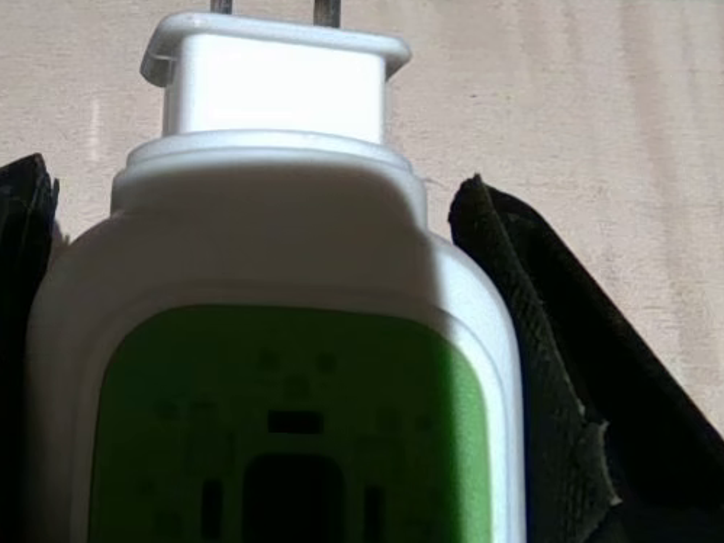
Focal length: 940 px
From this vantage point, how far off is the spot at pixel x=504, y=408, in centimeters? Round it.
It's about 9 centimeters away.

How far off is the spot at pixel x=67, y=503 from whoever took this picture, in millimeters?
I'd estimate 74 millimeters.

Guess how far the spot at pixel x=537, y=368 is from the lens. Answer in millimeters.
I'd estimate 95 millimeters.

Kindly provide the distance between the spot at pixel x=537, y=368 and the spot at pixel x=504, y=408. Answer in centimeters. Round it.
Roughly 1 centimeter in a straight line.

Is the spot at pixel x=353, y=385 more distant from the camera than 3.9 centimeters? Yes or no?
Yes

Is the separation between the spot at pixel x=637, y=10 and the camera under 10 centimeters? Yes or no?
No

